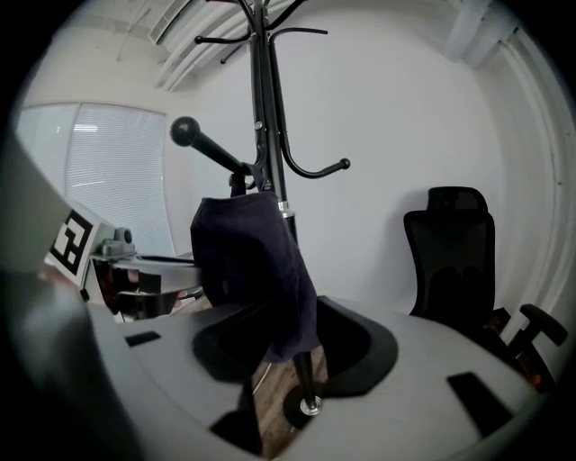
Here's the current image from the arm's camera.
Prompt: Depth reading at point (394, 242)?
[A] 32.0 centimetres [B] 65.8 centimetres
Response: [B] 65.8 centimetres

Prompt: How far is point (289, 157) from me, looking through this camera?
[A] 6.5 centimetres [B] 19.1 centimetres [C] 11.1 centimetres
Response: [B] 19.1 centimetres

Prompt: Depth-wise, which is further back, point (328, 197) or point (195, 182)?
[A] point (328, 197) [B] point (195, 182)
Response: [B] point (195, 182)

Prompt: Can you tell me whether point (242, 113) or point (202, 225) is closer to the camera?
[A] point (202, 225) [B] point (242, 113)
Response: [A] point (202, 225)

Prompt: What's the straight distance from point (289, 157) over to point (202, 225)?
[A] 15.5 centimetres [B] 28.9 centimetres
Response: [A] 15.5 centimetres

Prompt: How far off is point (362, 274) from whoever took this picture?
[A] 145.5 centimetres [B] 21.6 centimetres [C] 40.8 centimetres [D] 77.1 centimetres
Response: [D] 77.1 centimetres

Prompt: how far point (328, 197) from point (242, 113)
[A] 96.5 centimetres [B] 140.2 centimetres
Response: [A] 96.5 centimetres

